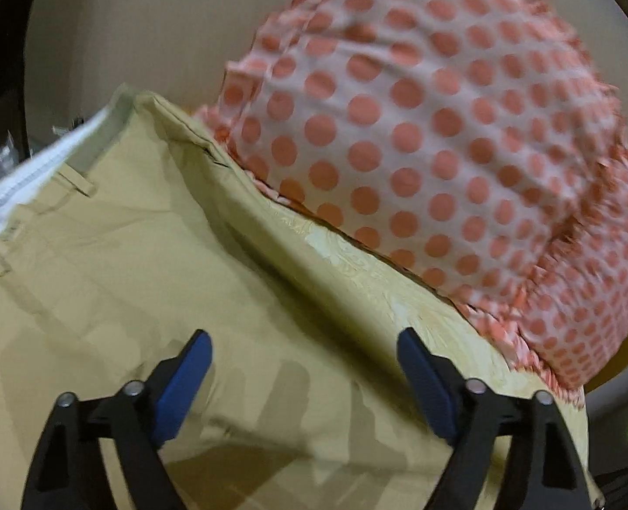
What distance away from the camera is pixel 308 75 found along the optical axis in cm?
20.3

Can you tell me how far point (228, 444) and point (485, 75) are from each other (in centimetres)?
35.2

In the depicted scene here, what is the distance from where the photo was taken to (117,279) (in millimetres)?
132

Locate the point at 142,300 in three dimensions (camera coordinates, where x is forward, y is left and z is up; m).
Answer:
(0.133, 0.101, -0.026)

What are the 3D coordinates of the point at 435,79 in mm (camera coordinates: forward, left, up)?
(188, -111, 159)

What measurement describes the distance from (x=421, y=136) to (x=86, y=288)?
11.14 inches

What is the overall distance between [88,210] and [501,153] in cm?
37.2

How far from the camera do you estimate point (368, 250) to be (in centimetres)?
28.7

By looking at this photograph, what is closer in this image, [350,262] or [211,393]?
[211,393]

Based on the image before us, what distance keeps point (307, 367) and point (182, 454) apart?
0.302ft

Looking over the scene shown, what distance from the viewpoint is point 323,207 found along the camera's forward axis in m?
0.266

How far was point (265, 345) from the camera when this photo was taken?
154mm

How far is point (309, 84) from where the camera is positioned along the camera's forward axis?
20.5cm

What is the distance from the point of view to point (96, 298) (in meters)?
0.119

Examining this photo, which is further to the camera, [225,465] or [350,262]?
[350,262]

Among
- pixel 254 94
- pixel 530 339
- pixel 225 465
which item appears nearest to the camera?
pixel 225 465

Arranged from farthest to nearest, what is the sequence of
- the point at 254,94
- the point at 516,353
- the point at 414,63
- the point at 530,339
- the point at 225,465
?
the point at 530,339 → the point at 516,353 → the point at 254,94 → the point at 414,63 → the point at 225,465

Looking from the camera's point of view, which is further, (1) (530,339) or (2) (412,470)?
(1) (530,339)

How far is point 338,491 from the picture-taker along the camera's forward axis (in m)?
0.115

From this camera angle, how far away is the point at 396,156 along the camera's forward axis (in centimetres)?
22.3

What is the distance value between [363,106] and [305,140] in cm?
6.1

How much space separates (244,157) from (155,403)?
0.824ft

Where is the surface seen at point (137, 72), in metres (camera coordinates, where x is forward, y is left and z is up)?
(0.317, 0.310, 0.330)
